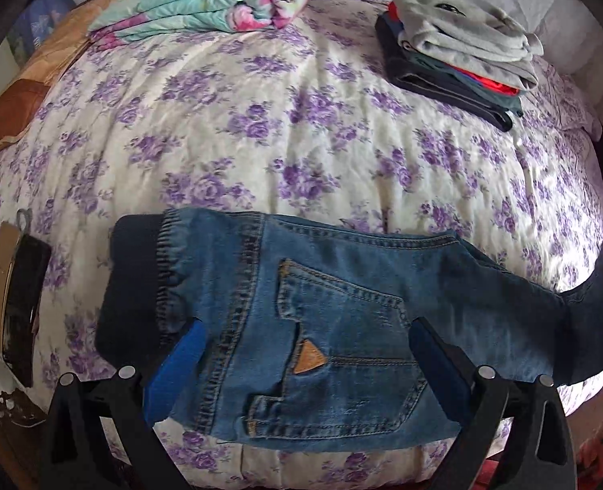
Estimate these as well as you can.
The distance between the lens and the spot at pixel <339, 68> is 26.6 centimetres.
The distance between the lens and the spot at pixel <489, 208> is 22.7 centimetres.
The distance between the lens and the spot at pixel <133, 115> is 20.5 centimetres.
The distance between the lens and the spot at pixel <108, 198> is 17.5 centimetres.
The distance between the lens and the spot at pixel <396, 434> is 12.8 centimetres.
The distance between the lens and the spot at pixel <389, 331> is 16.2 centimetres.
